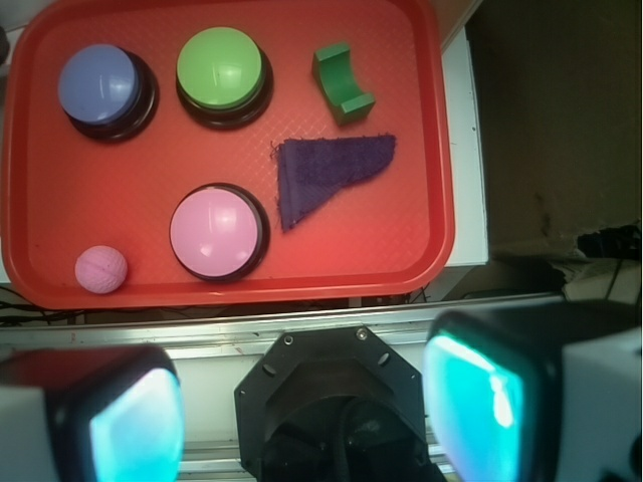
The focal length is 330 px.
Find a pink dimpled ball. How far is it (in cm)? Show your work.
Pixel: (101, 267)
Endpoints: (83, 252), (119, 288)
Size in pixels = sqrt((119 - 83)^2 + (288 - 252)^2) = 51 px
Real size: about 4.0 cm
Distance from the camera = focal length * real size / size in pixels = 330 * 4.0 / 51 = 25.9 cm
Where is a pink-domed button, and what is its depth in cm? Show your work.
Pixel: (218, 231)
Endpoints: (218, 185), (218, 281)
Size in pixels = 281 - 185 = 96 px
Real size: about 7.8 cm
Distance from the camera = focal length * real size / size in pixels = 330 * 7.8 / 96 = 26.8 cm
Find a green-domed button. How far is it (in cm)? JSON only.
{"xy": [223, 68], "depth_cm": 26.7}
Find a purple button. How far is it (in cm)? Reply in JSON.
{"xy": [96, 84], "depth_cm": 26.4}
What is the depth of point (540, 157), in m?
0.291
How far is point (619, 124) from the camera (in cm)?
21.8
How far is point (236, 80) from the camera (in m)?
0.267
